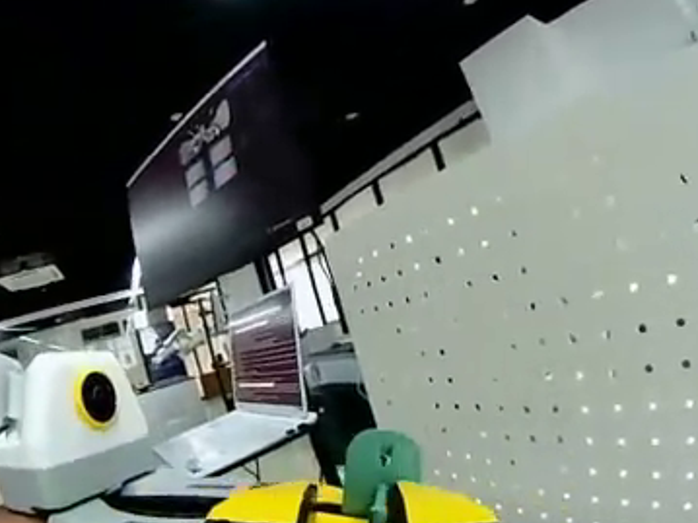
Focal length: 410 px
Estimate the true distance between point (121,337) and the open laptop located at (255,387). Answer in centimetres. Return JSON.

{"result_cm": 525.1}

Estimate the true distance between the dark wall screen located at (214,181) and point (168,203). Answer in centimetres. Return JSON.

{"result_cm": 18.8}

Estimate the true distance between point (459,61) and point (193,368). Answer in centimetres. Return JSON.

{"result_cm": 429.3}

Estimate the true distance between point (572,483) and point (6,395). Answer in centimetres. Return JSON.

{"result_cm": 35.7}

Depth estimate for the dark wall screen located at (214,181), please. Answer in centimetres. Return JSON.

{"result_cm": 73.8}

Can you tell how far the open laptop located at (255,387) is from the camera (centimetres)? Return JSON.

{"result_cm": 84.9}

